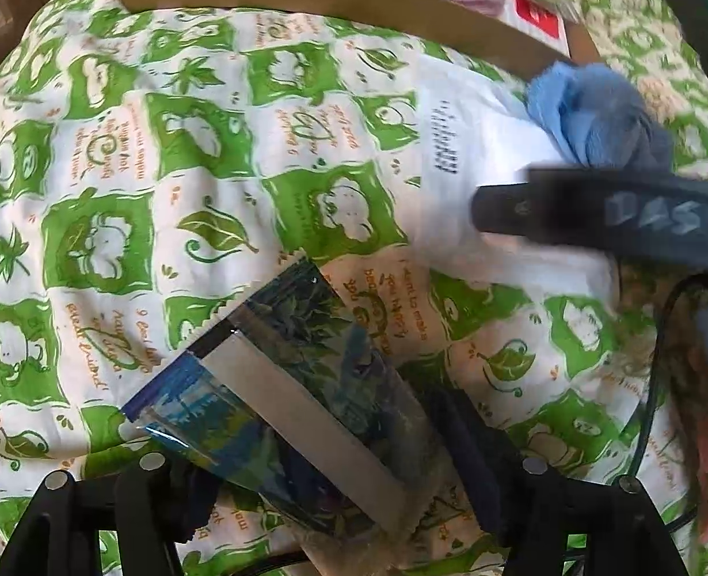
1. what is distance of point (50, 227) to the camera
3.5 in.
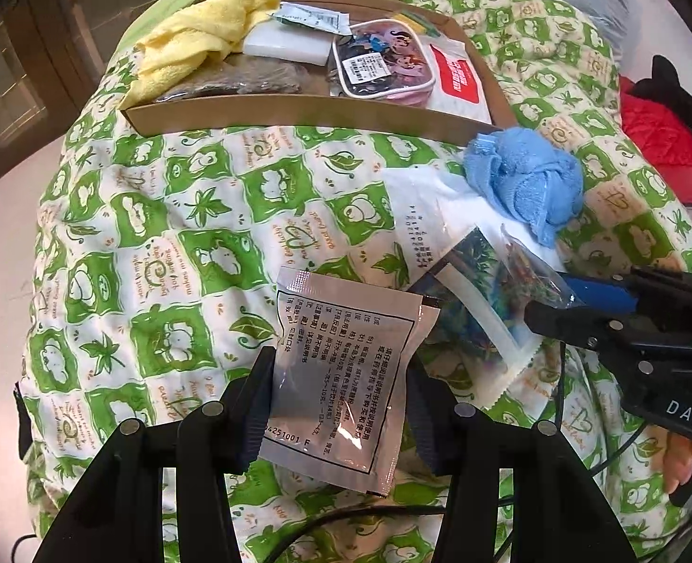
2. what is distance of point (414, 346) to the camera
4.3 in.
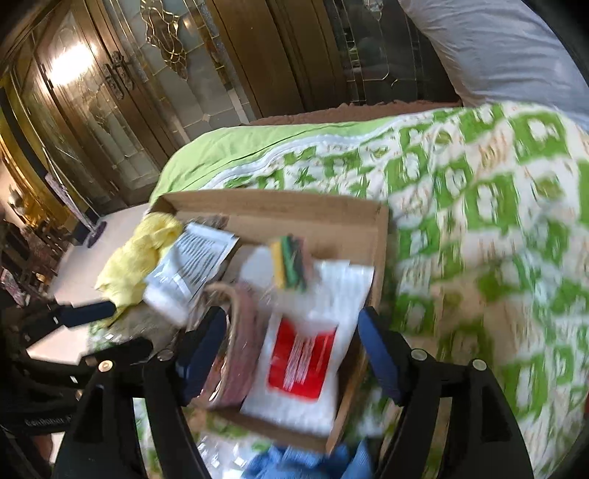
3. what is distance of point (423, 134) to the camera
6.3 in.
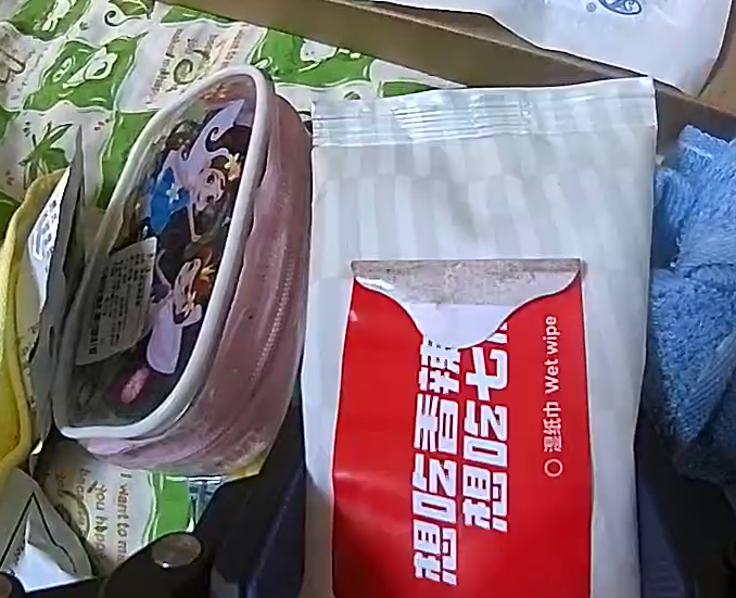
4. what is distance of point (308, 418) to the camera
4.2 in.
